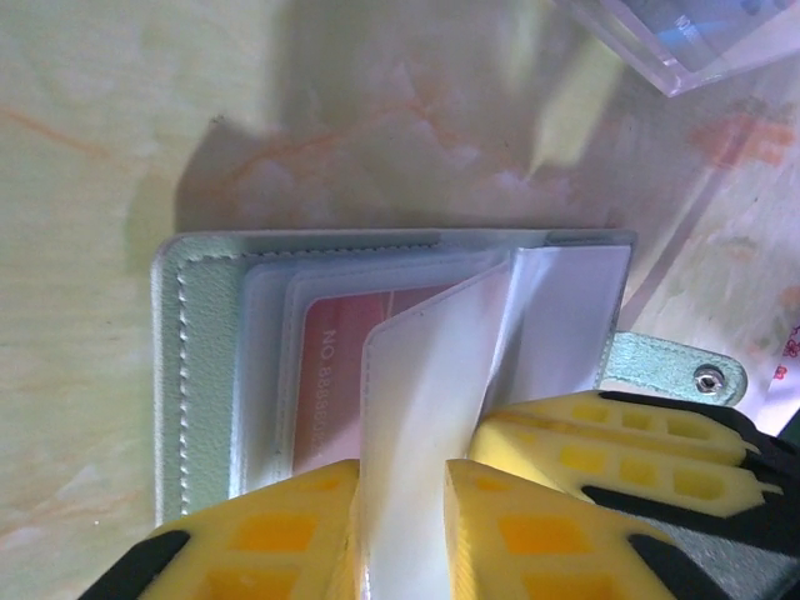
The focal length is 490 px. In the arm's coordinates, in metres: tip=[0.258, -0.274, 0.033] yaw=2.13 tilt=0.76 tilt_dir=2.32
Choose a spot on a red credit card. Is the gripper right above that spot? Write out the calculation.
Red credit card: pixel (340, 324)
Where the gripper would land: (398, 447)
Offset right in the image ≈ -0.004 m
Offset up in the image ≈ 0.024 m
Image right, in the arm's axes = (cos(yaw), sin(yaw)) = (cos(2.13), sin(2.13)) = (-0.531, 0.848)
Image up, in the arm's axes = (-sin(yaw), cos(yaw)) = (-0.848, -0.531)
Move = offset right × image right + offset up × image up = -0.004 × (-0.531, 0.848) + 0.024 × (-0.848, -0.531) = (-0.018, -0.016) m
New position = tip + move = (0.258, -0.274) + (-0.018, -0.016) = (0.240, -0.290) m
Length of the move = √((-0.018)² + (-0.016)²) = 0.024 m
Lined up (within 0.02 m)? 0.024 ≥ 0.02, so no
